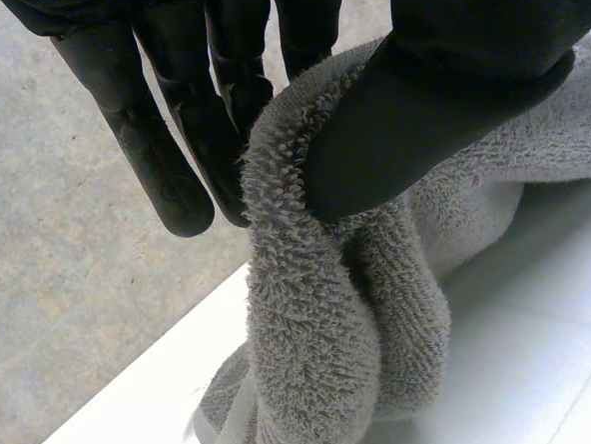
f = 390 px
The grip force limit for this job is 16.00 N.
Operator: Distance of the surface at (98, 221) from the lens? [centimeters] Round it.
Robot: 58
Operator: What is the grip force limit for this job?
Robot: The grip force limit is 16.00 N.
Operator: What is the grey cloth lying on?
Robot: a white surface
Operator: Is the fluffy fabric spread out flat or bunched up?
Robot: bunched up
Operator: Who is nearer to the camera, the surface at (112, 337) or the surface at (353, 21)?
Robot: surface at (112, 337)
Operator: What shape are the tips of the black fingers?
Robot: The fingertips are rounded.
